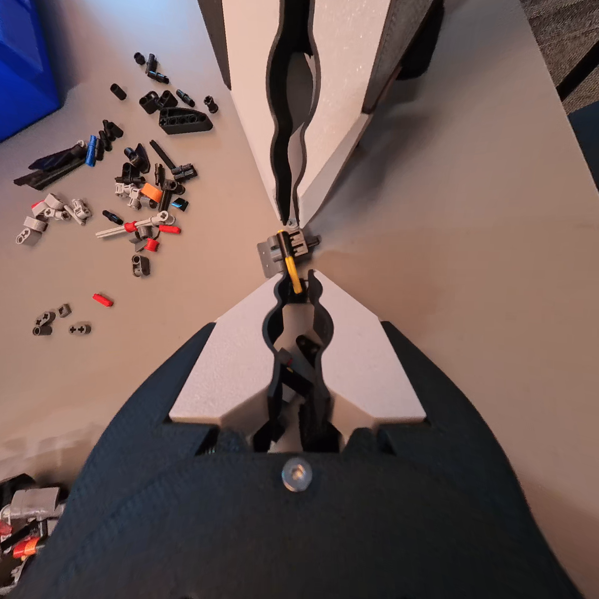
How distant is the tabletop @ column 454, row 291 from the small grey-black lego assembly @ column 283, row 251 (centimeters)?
Around 10.2 cm.
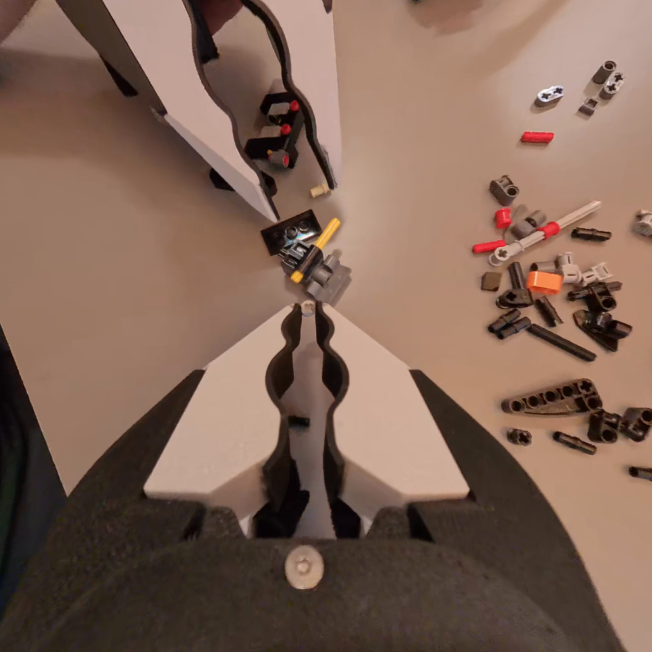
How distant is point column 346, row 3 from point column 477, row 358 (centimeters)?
Around 24.6 cm.
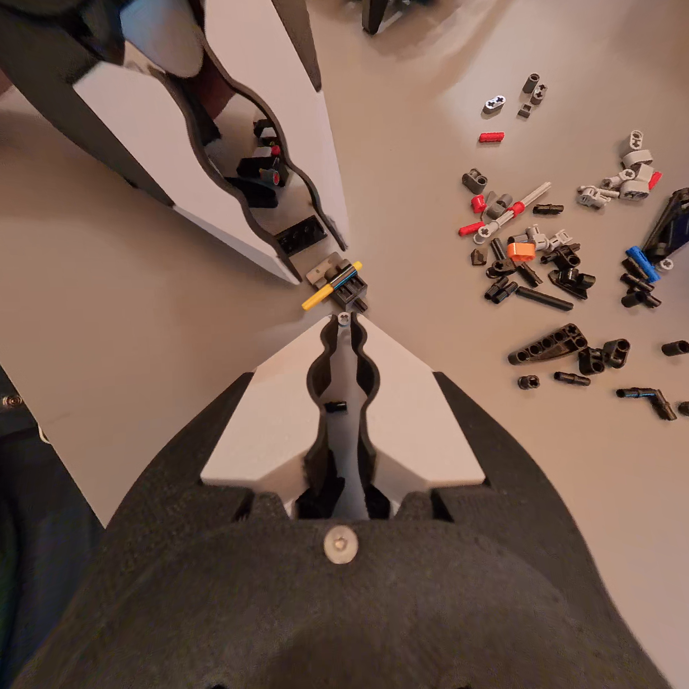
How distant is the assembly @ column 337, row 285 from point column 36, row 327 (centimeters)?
Around 17.3 cm.
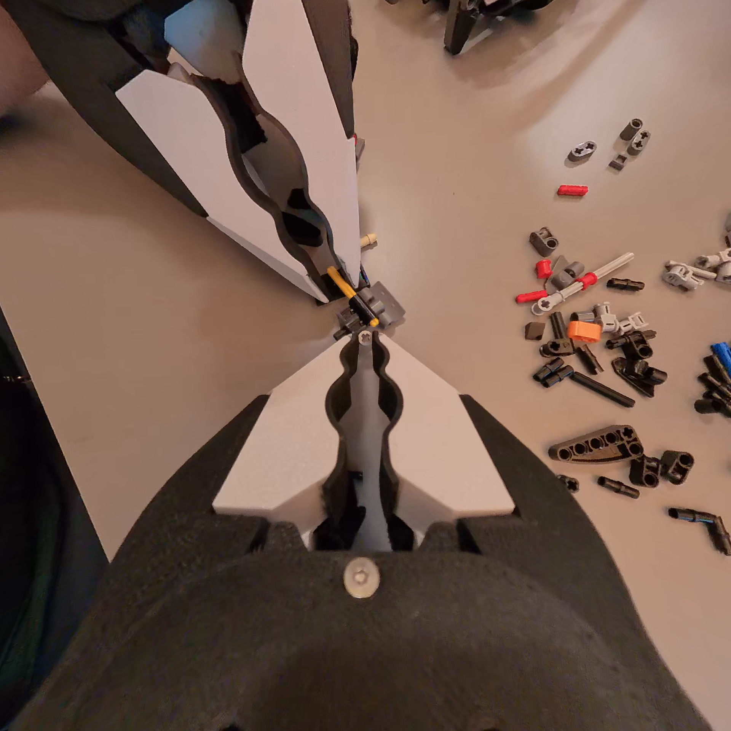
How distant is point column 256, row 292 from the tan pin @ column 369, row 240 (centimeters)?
Around 7.1 cm.
